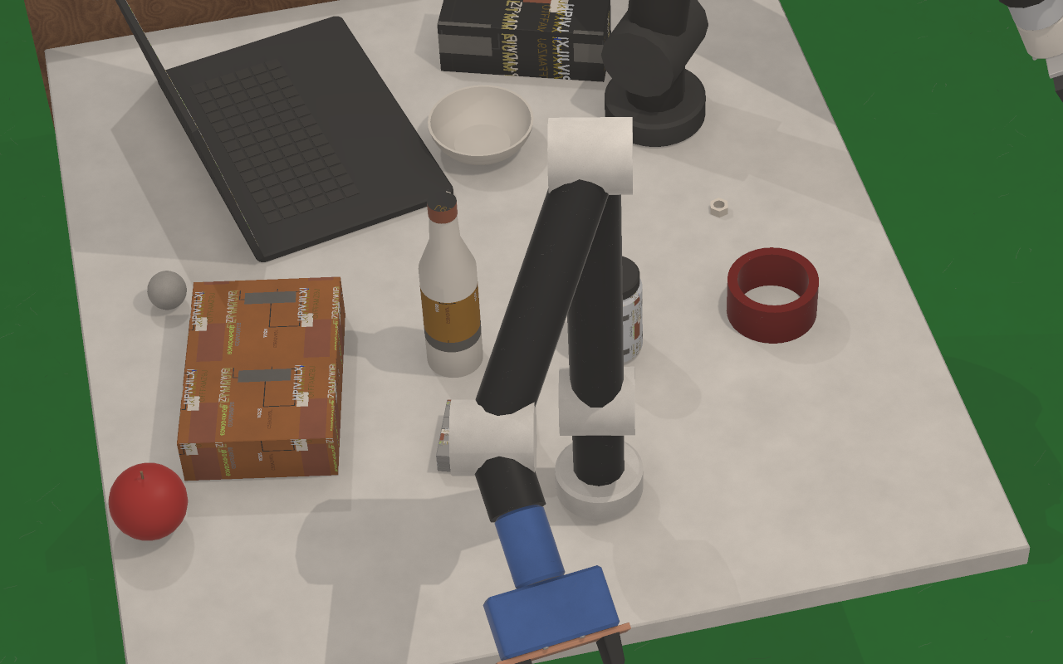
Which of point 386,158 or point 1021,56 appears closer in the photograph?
point 386,158

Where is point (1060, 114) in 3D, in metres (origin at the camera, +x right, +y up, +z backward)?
(0.861, 0.355, -4.058)

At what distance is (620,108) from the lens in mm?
2878

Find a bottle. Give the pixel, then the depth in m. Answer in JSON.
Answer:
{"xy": [449, 293], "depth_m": 2.552}

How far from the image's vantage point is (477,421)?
216.8cm

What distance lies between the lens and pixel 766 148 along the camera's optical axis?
2.874 metres

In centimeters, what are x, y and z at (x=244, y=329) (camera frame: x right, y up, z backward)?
(-30.2, 0.2, -262.2)

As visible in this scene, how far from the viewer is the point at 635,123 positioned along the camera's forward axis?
286.1 centimetres

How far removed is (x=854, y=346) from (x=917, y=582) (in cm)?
30.2

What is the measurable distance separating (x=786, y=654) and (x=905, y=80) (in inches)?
46.88

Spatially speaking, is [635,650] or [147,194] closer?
[147,194]

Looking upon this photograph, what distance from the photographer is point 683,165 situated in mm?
2859

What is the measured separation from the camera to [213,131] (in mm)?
2910

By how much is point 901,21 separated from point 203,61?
1.618 metres

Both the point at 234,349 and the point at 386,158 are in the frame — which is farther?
the point at 386,158

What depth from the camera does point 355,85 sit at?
9.699 ft

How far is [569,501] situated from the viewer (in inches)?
98.41

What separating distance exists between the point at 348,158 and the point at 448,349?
1.177 feet
